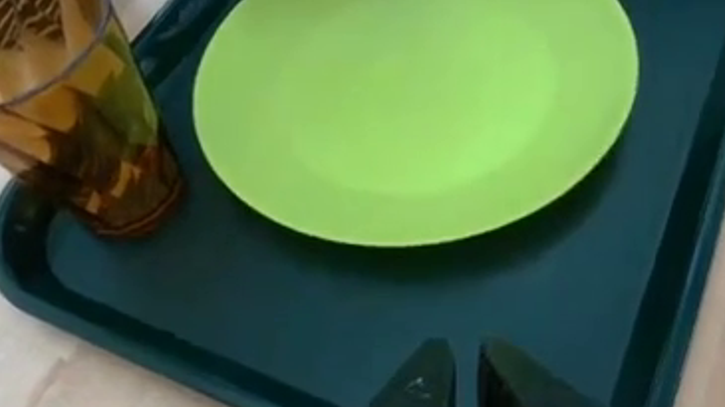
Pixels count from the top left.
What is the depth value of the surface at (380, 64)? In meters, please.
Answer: 0.392
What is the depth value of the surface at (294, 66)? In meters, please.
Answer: 0.396
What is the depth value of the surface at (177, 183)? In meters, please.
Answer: 0.360
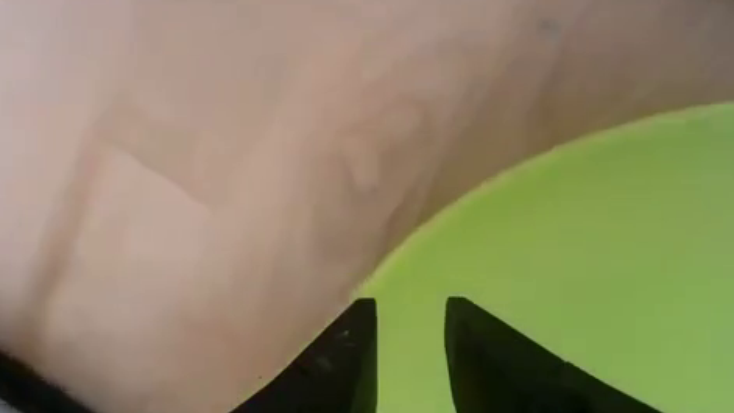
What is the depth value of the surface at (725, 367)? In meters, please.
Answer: 0.144
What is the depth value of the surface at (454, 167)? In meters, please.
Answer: 0.149
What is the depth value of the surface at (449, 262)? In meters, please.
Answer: 0.154
